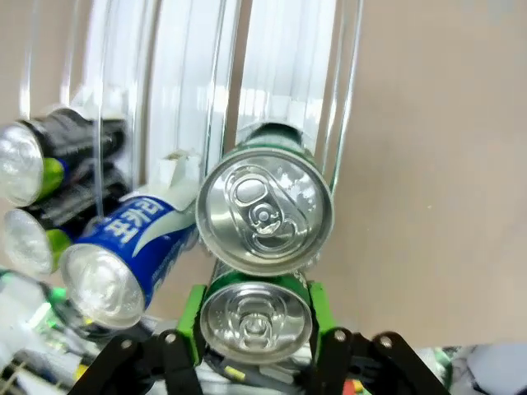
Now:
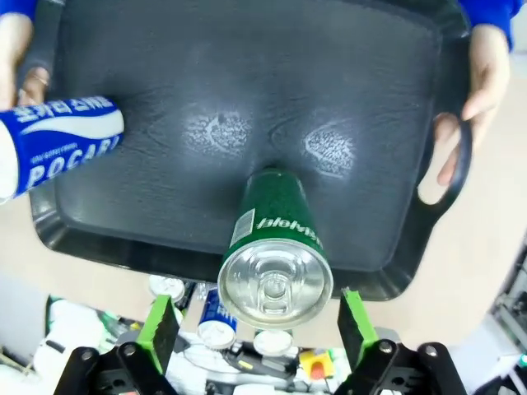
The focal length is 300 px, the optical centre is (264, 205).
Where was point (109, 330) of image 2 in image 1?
[59, 314]
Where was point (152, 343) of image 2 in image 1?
on the gripper
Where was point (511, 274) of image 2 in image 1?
out of view
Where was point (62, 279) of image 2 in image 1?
out of view
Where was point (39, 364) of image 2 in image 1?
out of view
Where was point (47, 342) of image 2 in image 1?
out of view
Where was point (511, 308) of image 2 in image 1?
out of view
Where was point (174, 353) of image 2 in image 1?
hidden
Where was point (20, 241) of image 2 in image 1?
out of view
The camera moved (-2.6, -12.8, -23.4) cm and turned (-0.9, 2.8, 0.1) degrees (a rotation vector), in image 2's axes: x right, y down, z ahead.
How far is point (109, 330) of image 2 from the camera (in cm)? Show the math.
Match in image 1: (59, 314)
Lens distortion: too large to triangulate
Depth ≈ 72.2 cm
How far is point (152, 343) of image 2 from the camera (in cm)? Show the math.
Match in image 1: it moves with the camera, so can't triangulate
Depth ≈ 9.5 cm
